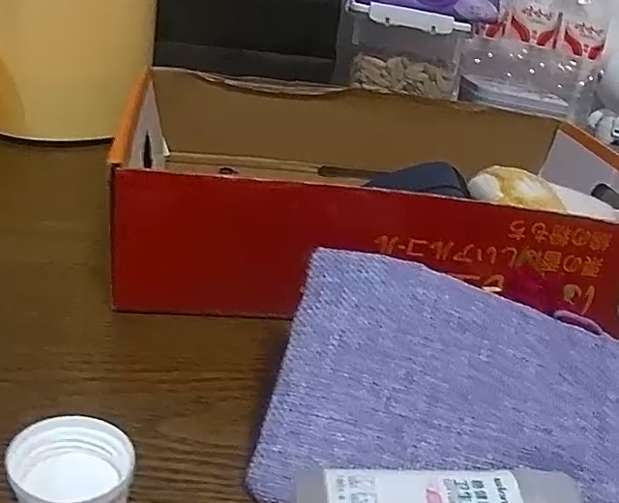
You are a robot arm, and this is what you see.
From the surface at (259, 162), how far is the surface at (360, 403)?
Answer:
Approx. 32.2 centimetres
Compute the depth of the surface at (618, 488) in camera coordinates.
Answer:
Approx. 22.4 centimetres
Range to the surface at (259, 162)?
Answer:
Approx. 53.0 centimetres
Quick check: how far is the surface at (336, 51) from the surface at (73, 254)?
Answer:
Approx. 38.7 centimetres
